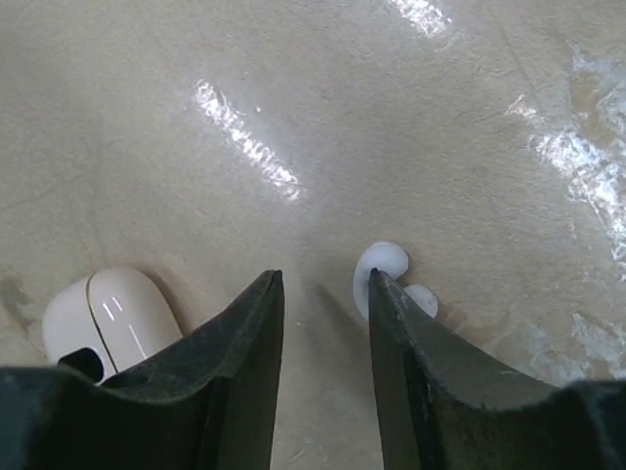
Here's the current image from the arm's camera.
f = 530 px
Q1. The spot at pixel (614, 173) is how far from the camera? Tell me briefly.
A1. Depth: 139 millimeters.

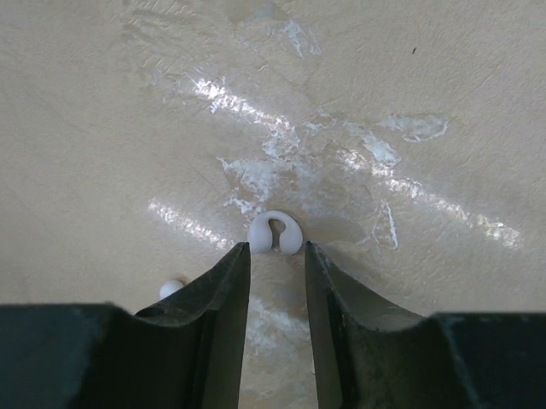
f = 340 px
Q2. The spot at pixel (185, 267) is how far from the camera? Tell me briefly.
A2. Depth: 192 millimeters.

